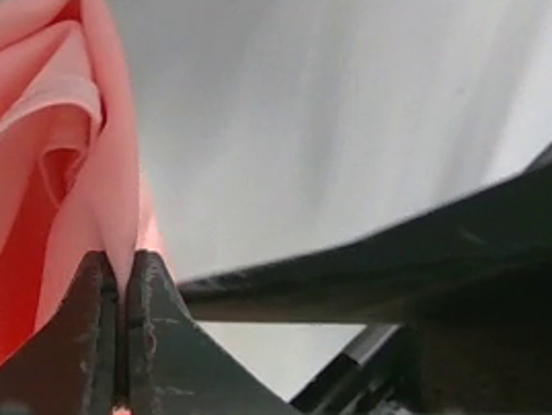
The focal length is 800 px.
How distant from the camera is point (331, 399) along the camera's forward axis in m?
0.52

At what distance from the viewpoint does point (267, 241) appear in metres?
0.34

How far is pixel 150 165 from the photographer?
9.39 inches

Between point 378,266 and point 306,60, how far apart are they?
13.0cm

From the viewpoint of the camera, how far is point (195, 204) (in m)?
0.27

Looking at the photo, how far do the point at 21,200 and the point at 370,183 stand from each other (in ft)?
0.90

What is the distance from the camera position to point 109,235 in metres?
0.14

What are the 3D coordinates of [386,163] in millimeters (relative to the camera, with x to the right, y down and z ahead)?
(54, -22, 415)

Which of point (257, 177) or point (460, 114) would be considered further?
point (460, 114)

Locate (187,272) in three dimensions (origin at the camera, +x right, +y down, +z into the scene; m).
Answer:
(-0.033, 0.024, 0.295)

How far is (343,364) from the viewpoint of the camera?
1.727ft

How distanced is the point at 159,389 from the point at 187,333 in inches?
0.76

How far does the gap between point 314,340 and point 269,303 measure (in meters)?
0.29

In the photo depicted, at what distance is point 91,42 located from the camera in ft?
0.50

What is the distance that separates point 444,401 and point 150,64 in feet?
0.38

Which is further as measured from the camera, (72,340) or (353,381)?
(353,381)

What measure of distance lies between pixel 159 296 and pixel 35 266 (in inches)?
2.23

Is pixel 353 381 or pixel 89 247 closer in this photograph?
pixel 89 247

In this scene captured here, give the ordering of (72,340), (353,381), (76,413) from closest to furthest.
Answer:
1. (76,413)
2. (72,340)
3. (353,381)

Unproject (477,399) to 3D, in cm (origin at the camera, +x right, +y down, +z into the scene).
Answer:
(4.7, 4.6, 20.5)

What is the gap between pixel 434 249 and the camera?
177mm

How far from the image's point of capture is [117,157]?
14.5 centimetres

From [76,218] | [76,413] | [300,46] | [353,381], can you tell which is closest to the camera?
[76,413]
